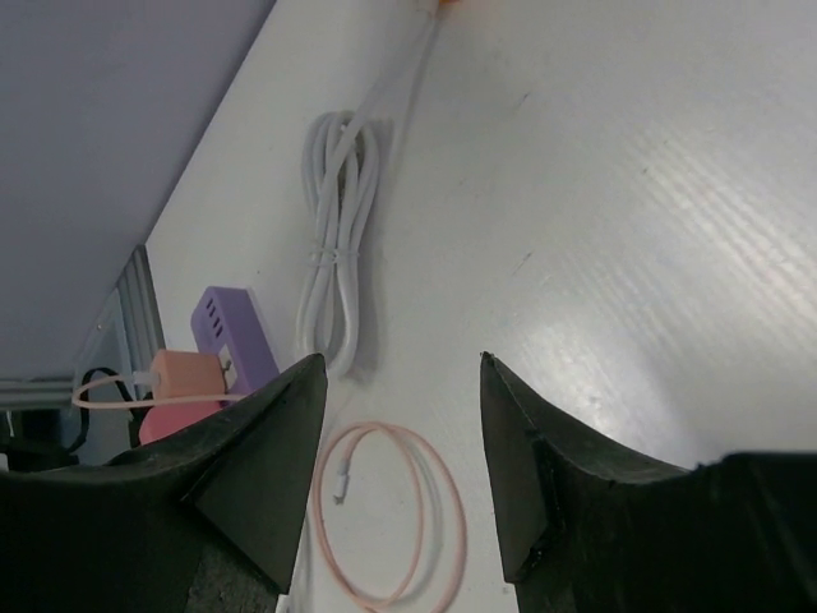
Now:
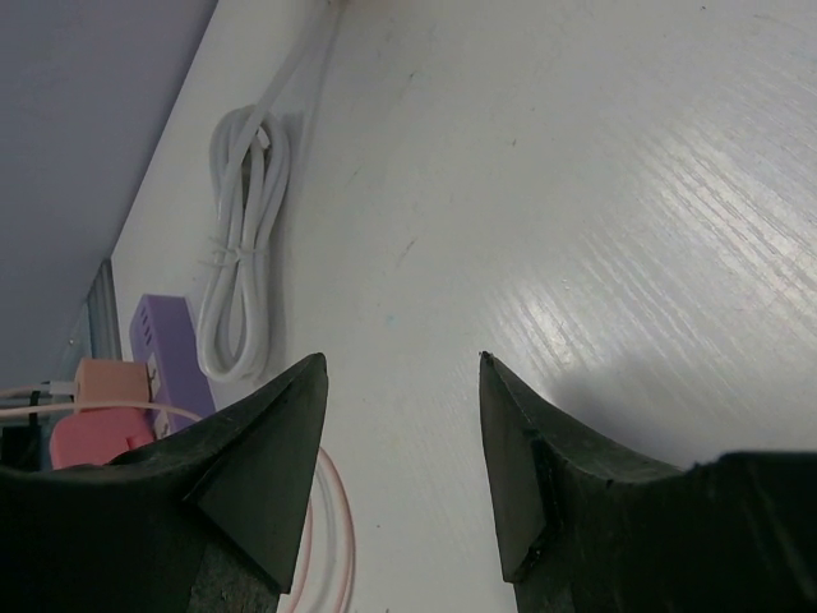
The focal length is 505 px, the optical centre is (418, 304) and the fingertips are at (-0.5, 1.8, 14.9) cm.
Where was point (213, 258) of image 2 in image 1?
[310, 258]
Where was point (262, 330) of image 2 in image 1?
[356, 328]
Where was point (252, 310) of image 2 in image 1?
[349, 309]
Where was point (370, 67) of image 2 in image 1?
[476, 81]
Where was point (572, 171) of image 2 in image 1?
[708, 201]
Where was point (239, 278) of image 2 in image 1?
[336, 277]
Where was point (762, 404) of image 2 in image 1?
out of view
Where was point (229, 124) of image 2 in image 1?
[324, 129]
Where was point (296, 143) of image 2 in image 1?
[386, 146]
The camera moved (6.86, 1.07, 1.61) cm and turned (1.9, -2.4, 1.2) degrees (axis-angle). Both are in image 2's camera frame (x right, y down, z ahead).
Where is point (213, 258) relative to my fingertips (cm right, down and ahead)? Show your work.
In image 1: (310, 258)
Lens distortion: small
Corrected for the turn = (310, 258) rotated by (-1.9, 2.4, -1.2) degrees = (331, 277)
Disparity in x = 331 - 213 = 118 px
Pixels from centre = 331 - 418 = -87 px
Depth = (focal length · move right - pixels from centre · move ahead) / disparity = (505 · 6.86 - (-87) · 1.61) / 118 = (3464.3 - (-140.07)) / 118 = 3604.37 / 118 = 30.5 cm
Right of the camera = (x - centre x) · depth / focal length = (213 - 418) · 30.5 / 505 = -12.4 cm
Down from the camera = (y - centre y) · depth / focal length = (258 - 304) · 30.5 / 505 = -2.8 cm
From the fingertips = (right, down, depth) - fingertips = (-12.4, -2.8, 30.5) - (-0.5, 1.8, 14.9) = (-11.9, -4.6, 15.6) cm
If I closed now, would that point be between the fingertips? no
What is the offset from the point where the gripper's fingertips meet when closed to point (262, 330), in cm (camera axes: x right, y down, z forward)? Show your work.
In image 1: (356, 328)
Lens distortion: small
Corrected for the turn = (356, 328) rotated by (-1.9, 2.4, -1.2) degrees = (378, 346)
Disparity in x = 378 - 262 = 116 px
Pixels from centre = 378 - 418 = -40 px
Depth = (focal length · move right - pixels from centre · move ahead) / disparity = (505 · 6.86 - (-40) · 1.61) / 116 = (3464.3 - (-64.4)) / 116 = 3528.7 / 116 = 30.4 cm
Right of the camera = (x - centre x) · depth / focal length = (262 - 418) · 30.4 / 505 = -9.4 cm
Down from the camera = (y - centre y) · depth / focal length = (330 - 304) · 30.4 / 505 = 1.6 cm
From the fingertips = (right, down, depth) - fingertips = (-9.4, 1.6, 30.4) - (-0.5, 1.8, 14.9) = (-8.9, -0.2, 15.5) cm
If I closed now, would that point be between the fingertips? no
